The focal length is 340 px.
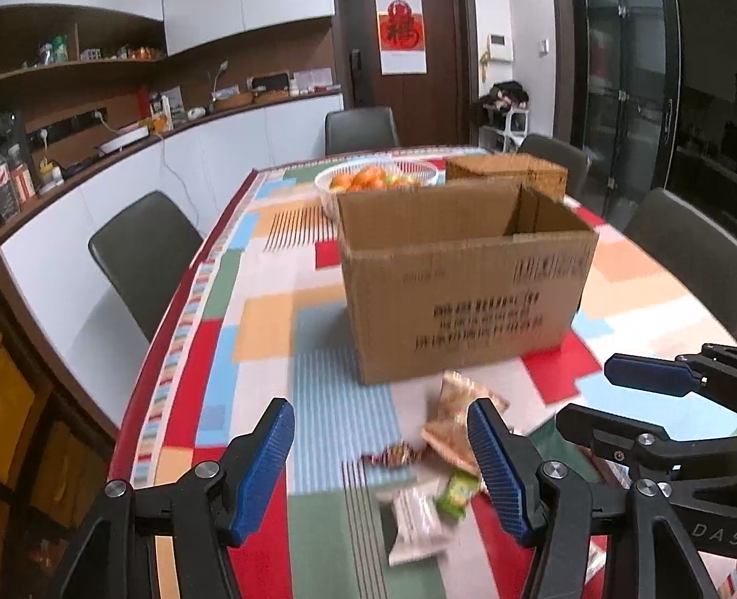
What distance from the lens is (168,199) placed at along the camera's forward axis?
0.88 m

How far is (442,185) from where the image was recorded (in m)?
0.36

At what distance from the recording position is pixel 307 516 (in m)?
0.23

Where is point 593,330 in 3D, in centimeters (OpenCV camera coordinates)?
(28.5, 3.6, 35.9)

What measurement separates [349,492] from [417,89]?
2592 mm

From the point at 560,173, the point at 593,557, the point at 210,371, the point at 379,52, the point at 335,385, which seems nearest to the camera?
the point at 593,557

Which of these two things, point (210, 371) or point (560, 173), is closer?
point (210, 371)

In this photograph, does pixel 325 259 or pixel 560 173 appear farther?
pixel 560 173

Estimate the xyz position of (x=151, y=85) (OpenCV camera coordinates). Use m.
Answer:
(-1.514, -1.505, 1.628)

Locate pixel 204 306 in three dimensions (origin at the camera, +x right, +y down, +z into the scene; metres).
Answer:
(-0.250, 0.008, 0.472)

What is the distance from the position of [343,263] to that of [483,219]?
0.22 meters

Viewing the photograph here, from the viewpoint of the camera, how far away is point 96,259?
23.54 inches

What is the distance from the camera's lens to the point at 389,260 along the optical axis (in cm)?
24.4

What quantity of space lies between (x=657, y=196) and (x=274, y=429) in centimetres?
87.3

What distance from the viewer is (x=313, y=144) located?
1889mm

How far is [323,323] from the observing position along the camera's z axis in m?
0.42

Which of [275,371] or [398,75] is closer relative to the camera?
[275,371]

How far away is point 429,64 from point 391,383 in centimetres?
252.9

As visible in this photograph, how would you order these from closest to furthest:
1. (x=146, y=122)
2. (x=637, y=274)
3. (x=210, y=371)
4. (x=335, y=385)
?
(x=335, y=385), (x=210, y=371), (x=637, y=274), (x=146, y=122)

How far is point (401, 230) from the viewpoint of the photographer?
38.7cm

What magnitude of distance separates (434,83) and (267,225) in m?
2.16

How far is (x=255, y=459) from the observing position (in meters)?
0.08

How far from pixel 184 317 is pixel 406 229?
0.34 meters
